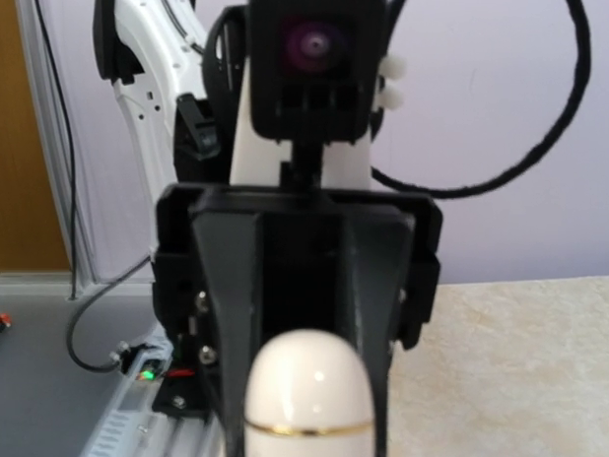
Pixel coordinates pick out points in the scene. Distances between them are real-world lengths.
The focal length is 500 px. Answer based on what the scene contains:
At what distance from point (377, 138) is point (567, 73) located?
28.9 cm

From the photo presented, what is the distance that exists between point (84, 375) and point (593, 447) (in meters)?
0.568

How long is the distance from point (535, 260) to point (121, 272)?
68.2 centimetres

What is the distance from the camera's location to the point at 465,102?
26.69 inches

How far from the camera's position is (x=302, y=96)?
136 millimetres

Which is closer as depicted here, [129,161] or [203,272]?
[203,272]

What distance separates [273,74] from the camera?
5.16 inches

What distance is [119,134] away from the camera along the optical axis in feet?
2.357

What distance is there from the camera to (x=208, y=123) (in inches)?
11.73

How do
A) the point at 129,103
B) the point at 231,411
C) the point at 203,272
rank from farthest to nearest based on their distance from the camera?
1. the point at 129,103
2. the point at 203,272
3. the point at 231,411

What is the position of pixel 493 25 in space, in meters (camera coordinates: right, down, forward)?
(0.257, -0.276, 0.632)

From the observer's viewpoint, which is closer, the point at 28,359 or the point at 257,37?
the point at 257,37

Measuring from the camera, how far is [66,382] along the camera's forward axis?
1.846ft

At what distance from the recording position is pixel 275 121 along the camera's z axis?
140mm

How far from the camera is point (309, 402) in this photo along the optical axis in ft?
0.304

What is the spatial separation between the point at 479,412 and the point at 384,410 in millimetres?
428

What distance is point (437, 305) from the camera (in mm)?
678

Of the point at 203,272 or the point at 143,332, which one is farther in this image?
the point at 143,332

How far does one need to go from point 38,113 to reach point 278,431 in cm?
74.6

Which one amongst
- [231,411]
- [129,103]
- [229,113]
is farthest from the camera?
[129,103]

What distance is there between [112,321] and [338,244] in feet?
2.026

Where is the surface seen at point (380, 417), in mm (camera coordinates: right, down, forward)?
(17, 43, 110)

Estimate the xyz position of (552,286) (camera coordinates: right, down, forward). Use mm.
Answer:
(367, 85, 699)
